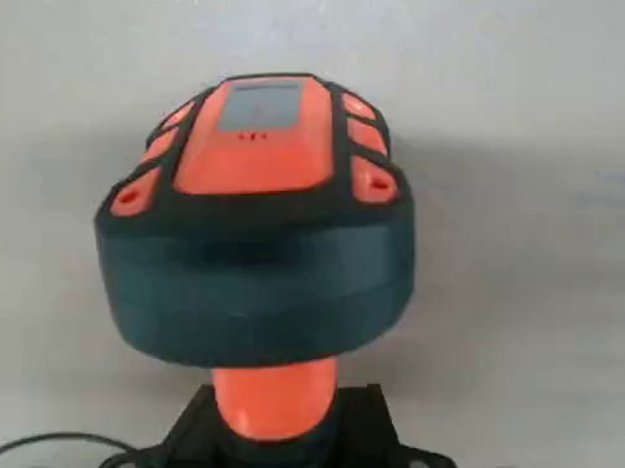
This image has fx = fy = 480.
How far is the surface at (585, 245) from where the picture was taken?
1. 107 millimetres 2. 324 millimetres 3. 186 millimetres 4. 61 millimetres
3. 186 millimetres

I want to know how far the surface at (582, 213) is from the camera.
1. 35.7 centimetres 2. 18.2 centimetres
2. 18.2 centimetres

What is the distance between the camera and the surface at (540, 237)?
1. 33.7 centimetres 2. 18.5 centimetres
2. 18.5 centimetres

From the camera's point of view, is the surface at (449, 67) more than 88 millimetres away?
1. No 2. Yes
2. Yes

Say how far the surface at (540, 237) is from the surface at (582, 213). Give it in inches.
0.7 inches.

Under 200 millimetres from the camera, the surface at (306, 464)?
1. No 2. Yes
2. Yes

